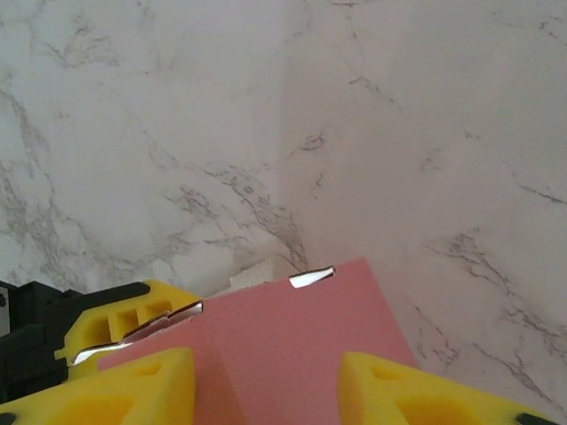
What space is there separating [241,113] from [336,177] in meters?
0.067

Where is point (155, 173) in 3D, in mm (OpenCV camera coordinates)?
(-81, -24, 267)

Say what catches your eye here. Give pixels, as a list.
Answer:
- card (275, 322)

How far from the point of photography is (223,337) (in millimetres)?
105

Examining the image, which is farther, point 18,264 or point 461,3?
point 18,264

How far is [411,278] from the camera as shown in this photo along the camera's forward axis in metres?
0.202

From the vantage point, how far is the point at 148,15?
0.270 metres

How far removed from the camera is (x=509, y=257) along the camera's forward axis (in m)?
0.186

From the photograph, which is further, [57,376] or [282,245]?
[282,245]

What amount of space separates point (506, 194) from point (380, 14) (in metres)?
0.102

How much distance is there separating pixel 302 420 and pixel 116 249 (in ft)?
0.685

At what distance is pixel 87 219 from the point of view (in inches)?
11.53

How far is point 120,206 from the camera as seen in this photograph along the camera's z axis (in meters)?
0.279

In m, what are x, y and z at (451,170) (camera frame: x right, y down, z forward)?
(0.075, -0.019, 0.195)

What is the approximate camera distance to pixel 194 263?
0.834ft

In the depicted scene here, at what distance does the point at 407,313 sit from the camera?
20.3 cm

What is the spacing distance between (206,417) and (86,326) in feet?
0.274

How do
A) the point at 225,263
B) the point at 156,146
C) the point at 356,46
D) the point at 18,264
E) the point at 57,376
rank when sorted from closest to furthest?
the point at 57,376 < the point at 356,46 < the point at 225,263 < the point at 156,146 < the point at 18,264
